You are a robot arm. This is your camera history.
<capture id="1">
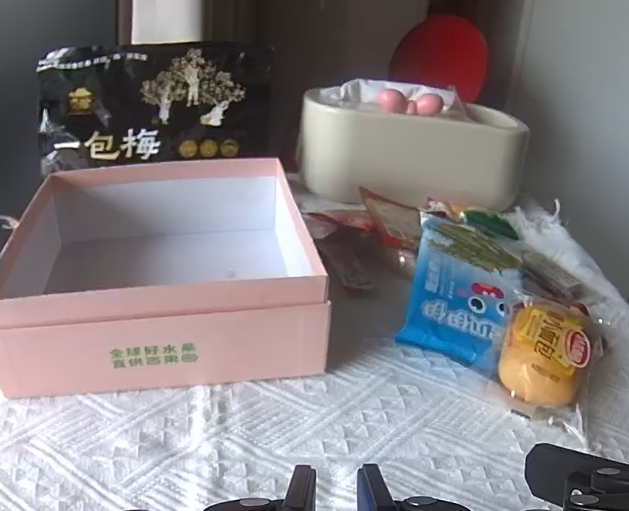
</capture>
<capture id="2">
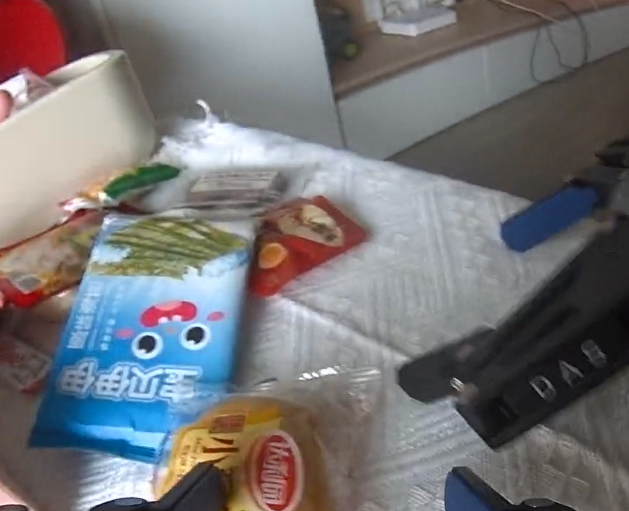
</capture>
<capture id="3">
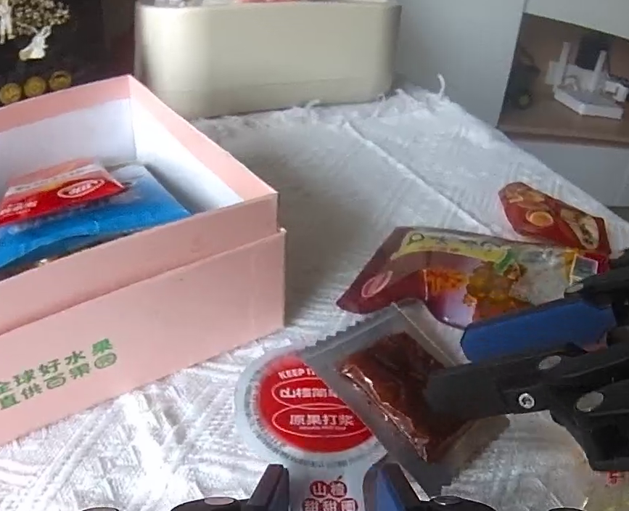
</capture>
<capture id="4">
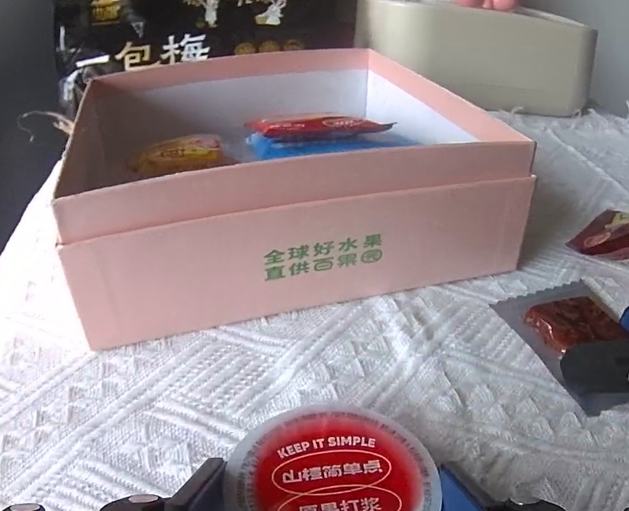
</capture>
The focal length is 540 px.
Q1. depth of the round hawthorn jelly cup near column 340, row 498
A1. about 12.2 cm

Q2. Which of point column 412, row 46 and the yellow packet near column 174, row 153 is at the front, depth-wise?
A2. the yellow packet near column 174, row 153

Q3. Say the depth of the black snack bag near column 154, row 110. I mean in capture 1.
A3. about 50.1 cm

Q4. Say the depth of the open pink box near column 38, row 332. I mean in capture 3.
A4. about 16.3 cm

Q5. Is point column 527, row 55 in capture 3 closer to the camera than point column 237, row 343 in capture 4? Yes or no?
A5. no

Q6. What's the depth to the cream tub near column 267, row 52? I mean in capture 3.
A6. about 42.7 cm

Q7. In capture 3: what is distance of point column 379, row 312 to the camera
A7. about 23.8 cm

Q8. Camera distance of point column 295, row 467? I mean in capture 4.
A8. about 13.0 cm

